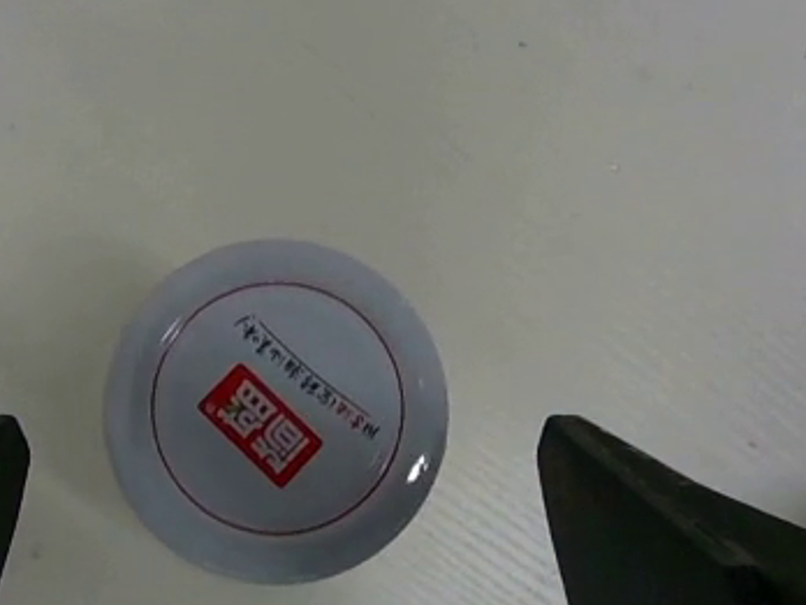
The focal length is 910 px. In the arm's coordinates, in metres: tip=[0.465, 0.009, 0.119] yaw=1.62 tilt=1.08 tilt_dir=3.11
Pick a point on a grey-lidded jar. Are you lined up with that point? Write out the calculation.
Grey-lidded jar: at (279, 411)
Where the gripper would land if lowered straight down: (273, 442)
Error right in the image ≈ 0.001 m
Error up in the image ≈ 0.005 m
Image right, in the arm's axes = (cos(yaw), sin(yaw)) = (cos(1.62), sin(1.62)) = (-0.049, 0.999)
Image up, in the arm's axes = (-sin(yaw), cos(yaw)) = (-0.999, -0.049)
Move = error right × image right + error up × image up = 0.001 × (-0.049, 0.999) + 0.005 × (-0.999, -0.049) = (-0.005, 0.001) m
Goal = tip + move = (0.465, 0.009) + (-0.005, 0.001) = (0.460, 0.010) m
Length of the move = √((-0.005)² + 0.001²) = 0.005 m
Lined up (within 0.02 m)? 0.005 < 0.02, so yes
